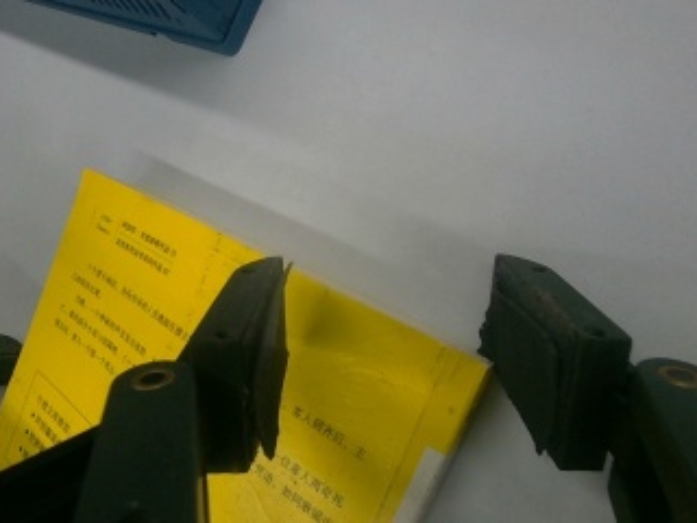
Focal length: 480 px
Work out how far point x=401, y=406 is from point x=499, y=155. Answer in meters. Around 0.064 m, point to point.
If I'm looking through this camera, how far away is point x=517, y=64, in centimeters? The camera is 11.6 cm from point x=517, y=64.
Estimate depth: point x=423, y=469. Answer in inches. Its depth is about 4.1 in.
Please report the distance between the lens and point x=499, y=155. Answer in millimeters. That's 115 mm.
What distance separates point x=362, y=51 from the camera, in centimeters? It's roughly 13.9 cm from the lens.
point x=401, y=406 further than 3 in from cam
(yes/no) yes
